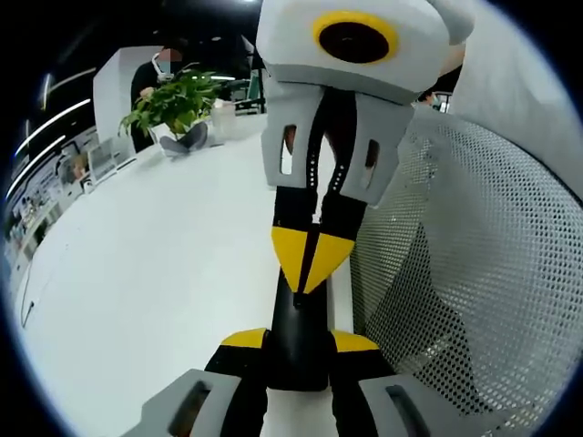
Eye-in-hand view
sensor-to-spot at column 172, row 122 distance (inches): 17.4
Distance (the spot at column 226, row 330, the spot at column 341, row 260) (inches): 3.9
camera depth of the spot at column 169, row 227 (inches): 8.5
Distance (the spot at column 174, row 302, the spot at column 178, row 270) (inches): 1.5
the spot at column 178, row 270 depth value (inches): 6.5
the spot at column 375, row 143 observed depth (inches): 3.3
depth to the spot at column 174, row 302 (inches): 5.4
